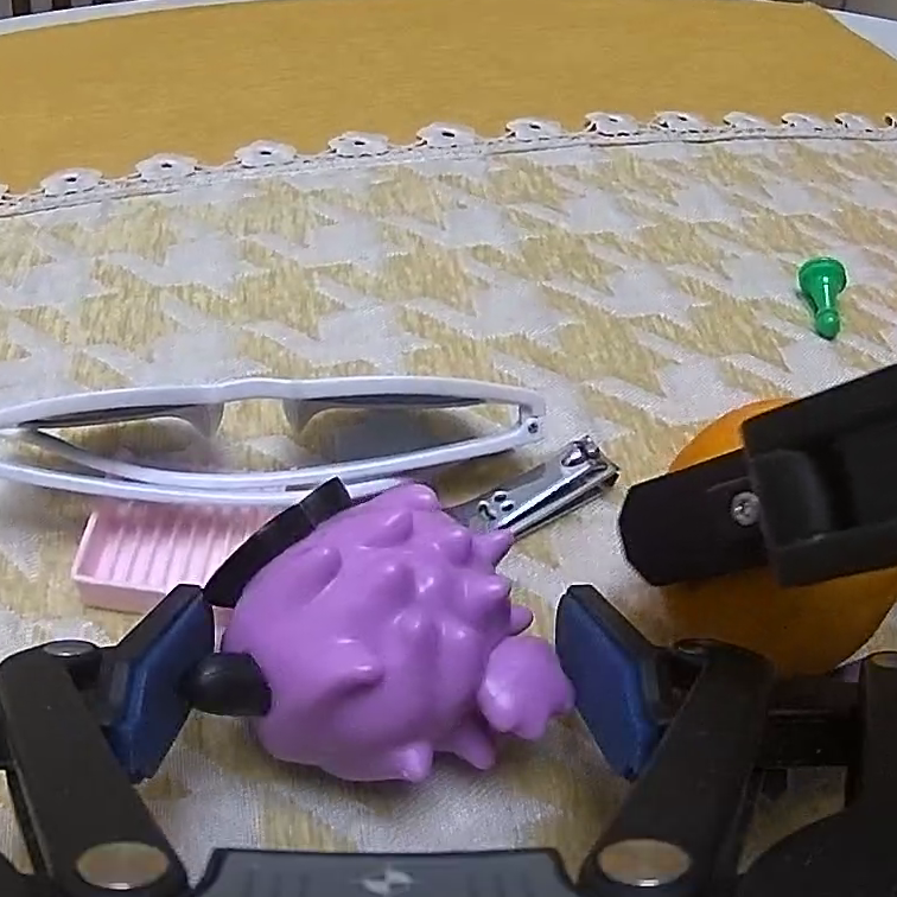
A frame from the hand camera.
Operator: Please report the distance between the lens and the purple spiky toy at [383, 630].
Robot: Depth: 12.4 centimeters.
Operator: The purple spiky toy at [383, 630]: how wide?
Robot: That'd be about 3.9 centimeters.
